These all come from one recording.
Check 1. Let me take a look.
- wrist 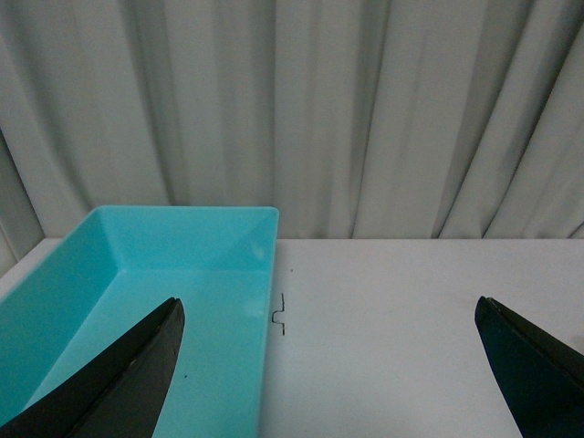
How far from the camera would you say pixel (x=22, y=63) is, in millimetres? 436 mm
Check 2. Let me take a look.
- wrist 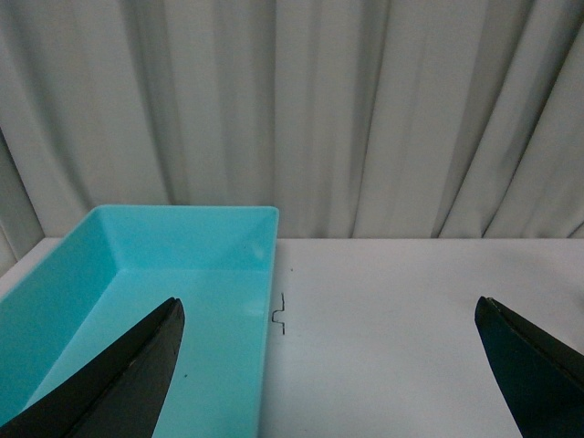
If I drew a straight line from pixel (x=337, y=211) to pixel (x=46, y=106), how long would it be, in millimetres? 427 mm
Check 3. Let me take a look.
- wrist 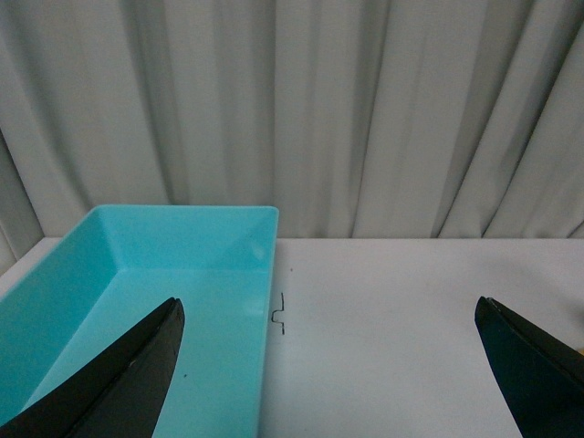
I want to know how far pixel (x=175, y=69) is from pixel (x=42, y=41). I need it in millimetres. 158 mm
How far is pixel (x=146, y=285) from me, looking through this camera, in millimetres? 499 mm
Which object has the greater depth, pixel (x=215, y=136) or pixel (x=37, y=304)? pixel (x=215, y=136)
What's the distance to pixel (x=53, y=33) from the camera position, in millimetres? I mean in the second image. 429 mm
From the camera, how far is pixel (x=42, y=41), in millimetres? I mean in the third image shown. 434 mm
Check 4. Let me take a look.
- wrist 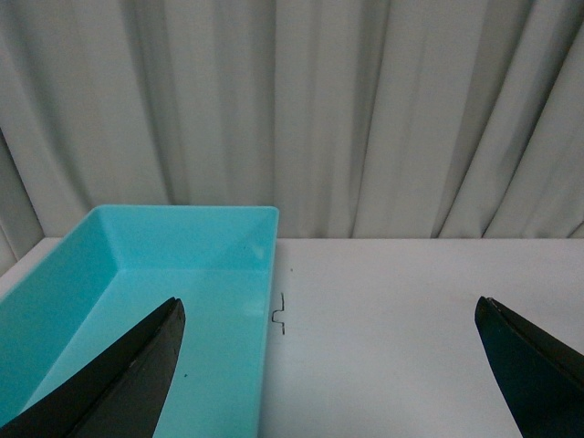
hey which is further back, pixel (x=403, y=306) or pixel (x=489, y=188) pixel (x=489, y=188)
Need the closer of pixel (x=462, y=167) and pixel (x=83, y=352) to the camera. pixel (x=83, y=352)
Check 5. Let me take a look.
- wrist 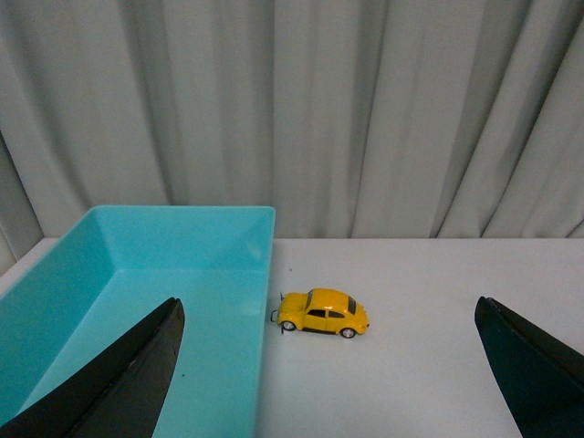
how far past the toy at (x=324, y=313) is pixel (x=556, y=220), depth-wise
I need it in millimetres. 174 mm
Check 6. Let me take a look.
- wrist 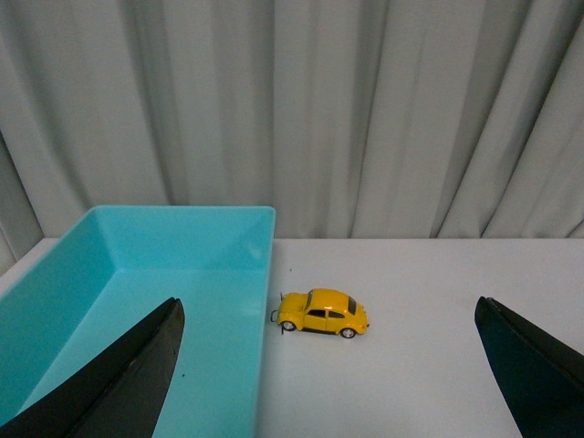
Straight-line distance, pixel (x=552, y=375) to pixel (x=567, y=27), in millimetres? 538 mm
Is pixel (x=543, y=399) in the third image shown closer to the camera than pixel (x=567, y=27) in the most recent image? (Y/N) Y
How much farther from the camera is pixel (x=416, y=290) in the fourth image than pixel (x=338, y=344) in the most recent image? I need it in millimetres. 78 mm
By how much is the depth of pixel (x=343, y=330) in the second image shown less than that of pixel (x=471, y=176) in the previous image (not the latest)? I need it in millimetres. 90 mm
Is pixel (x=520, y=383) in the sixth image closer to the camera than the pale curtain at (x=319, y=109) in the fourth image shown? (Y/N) Y
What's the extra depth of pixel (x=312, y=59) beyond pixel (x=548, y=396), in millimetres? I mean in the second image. 366 mm
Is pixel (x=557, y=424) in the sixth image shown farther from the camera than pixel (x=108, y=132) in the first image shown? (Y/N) N
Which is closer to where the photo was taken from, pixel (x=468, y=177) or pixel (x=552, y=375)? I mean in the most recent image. pixel (x=552, y=375)
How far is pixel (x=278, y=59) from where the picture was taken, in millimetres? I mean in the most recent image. 439 mm
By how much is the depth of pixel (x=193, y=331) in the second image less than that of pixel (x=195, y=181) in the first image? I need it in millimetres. 108 mm
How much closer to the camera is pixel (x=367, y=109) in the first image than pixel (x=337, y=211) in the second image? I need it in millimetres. 87 mm
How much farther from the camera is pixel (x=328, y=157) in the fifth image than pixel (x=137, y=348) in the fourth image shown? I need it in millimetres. 444 mm
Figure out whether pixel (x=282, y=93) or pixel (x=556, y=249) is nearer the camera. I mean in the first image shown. pixel (x=282, y=93)
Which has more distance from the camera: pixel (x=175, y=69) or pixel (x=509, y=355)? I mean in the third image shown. pixel (x=175, y=69)
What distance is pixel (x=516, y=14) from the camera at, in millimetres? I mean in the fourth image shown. 434 mm
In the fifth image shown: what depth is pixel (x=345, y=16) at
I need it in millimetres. 419 mm
